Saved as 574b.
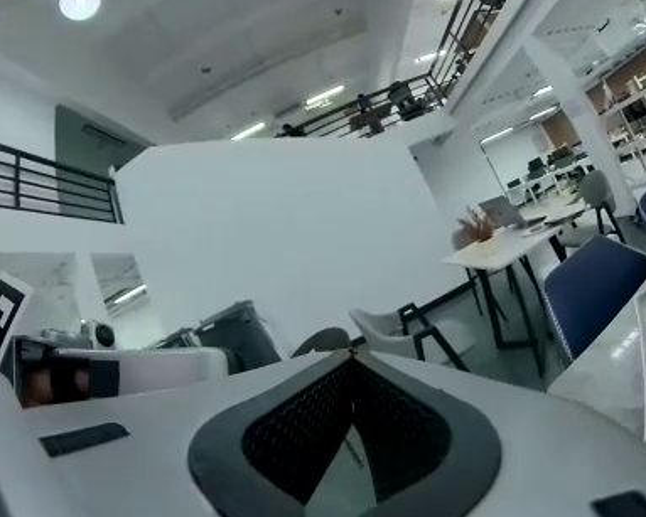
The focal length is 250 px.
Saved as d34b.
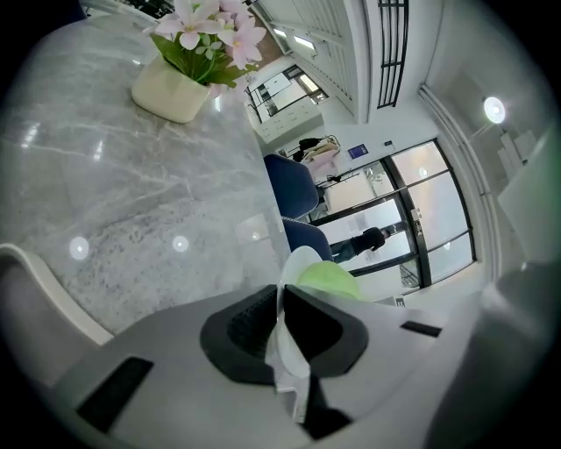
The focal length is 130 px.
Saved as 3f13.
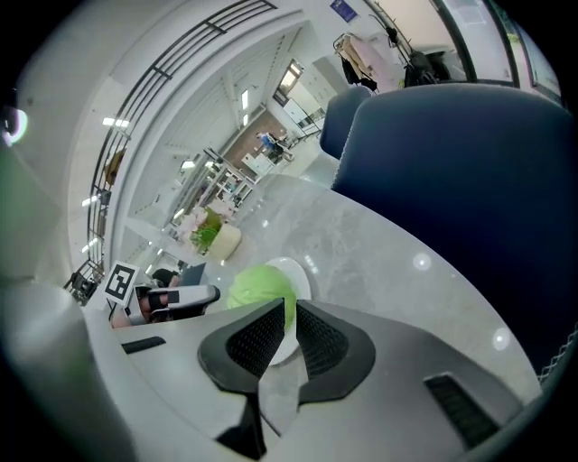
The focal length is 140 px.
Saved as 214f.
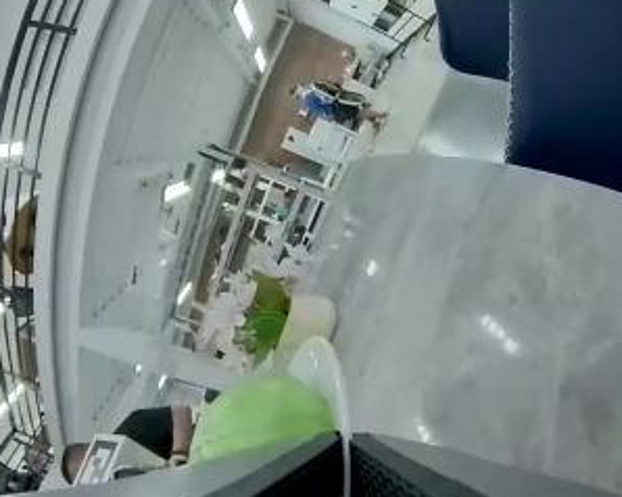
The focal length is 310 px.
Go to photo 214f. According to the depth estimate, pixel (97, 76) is 2.13 meters from the camera.
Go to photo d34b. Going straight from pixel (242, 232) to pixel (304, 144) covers 3.31 meters.
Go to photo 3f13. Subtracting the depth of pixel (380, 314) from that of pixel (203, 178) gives 2.30 meters.
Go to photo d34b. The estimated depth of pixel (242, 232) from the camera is 0.23 meters.
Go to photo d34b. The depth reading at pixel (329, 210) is 3.26 meters.
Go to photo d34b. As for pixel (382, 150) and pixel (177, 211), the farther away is pixel (382, 150).
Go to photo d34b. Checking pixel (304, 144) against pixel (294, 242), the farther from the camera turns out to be pixel (304, 144).
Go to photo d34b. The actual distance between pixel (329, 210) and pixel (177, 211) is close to 3.42 meters.
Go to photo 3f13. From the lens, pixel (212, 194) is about 2.39 meters away.
